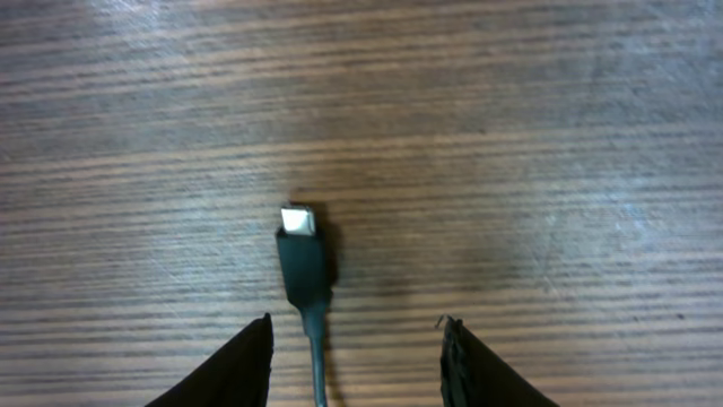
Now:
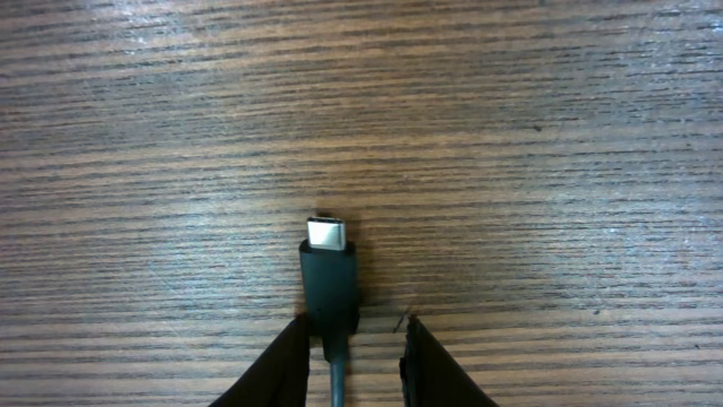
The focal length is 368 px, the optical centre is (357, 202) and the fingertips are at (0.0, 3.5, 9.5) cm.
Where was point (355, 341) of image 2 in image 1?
[332, 318]
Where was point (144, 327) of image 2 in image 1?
[148, 309]
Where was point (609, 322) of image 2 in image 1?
[558, 299]
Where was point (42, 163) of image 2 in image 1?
[56, 166]
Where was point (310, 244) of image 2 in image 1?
[285, 230]
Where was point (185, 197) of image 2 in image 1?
[182, 194]
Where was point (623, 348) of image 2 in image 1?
[571, 322]
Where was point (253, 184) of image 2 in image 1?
[240, 183]
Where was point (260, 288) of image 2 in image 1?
[249, 273]
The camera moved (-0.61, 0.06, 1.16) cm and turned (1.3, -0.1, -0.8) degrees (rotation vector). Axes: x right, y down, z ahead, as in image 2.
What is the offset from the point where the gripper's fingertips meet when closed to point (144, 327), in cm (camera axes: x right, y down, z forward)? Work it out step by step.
Match in image 1: (148, 309)
Lens distortion: small
Corrected for the turn = (148, 309) rotated by (-1.3, 0.1, 0.8) degrees = (146, 315)
Disparity in y = 315 - 327 = -12 px
Pixels from centre = 315 - 202 = 113 px
Depth = (focal length * move down - pixels from centre * move ahead) / disparity = (368 * 0.06 - 113 * 1.16) / (-12) = (22.08 - 131.08) / (-12) = -109 / (-12) = 9.1 cm
Right of the camera = (x - centre x) * depth / focal length = (144 - 357) * 9.1 / 368 = -5.3 cm
Down from the camera = (y - centre y) * depth / focal length = (327 - 202) * 9.1 / 368 = 3.1 cm
From the fingertips = (right, down, depth) - fingertips = (-5.3, 3.1, 9.1) - (0.0, 3.5, 9.5) = (-5.3, -0.4, -0.4) cm
Between the fingers? no
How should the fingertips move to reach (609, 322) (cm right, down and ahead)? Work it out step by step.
Match in image 1: (558, 299)
Lens distortion: small
Corrected for the turn = (558, 299) rotated by (-1.3, 0.1, 0.8) degrees = (559, 311)
Disparity in x = 559 - 609 = -50 px
Pixels from centre = 559 - 357 = 202 px
Depth = (focal length * move right - pixels from centre * move ahead) / disparity = (368 * (-0.61) - 202 * 1.16) / (-50) = (-224.48 - 234.32) / (-50) = -458.8 / (-50) = 9.2 cm
Right of the camera = (x - centre x) * depth / focal length = (609 - 357) * 9.2 / 368 = 6.3 cm
Down from the camera = (y - centre y) * depth / focal length = (322 - 202) * 9.2 / 368 = 3.0 cm
From the fingertips = (right, down, depth) - fingertips = (6.3, 3.0, 9.2) - (0.0, 3.5, 9.5) = (6.3, -0.5, -0.3) cm
Between the fingers? no
